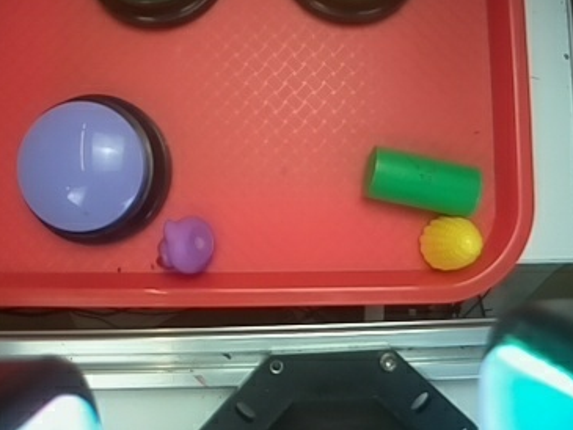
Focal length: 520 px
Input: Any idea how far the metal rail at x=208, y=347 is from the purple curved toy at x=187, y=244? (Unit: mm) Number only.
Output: 61
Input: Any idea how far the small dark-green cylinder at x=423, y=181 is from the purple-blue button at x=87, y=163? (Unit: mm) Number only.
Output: 188
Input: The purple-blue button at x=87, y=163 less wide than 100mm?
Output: Yes.
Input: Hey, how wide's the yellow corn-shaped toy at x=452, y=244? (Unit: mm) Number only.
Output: 35
